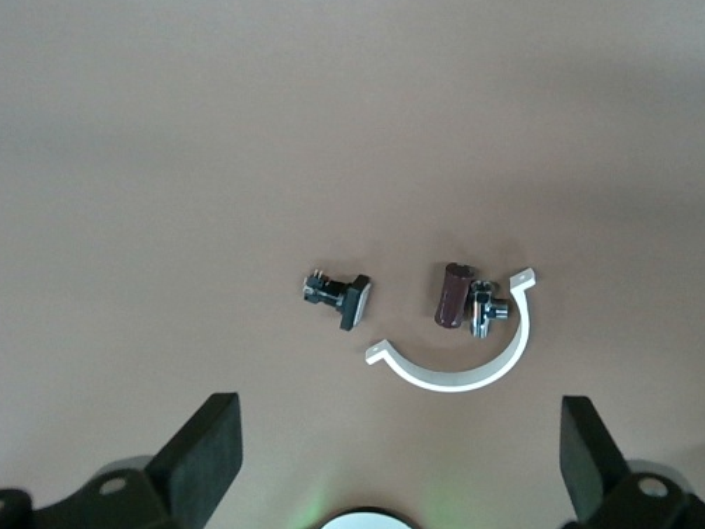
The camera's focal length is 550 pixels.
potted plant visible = no
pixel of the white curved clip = column 454, row 382
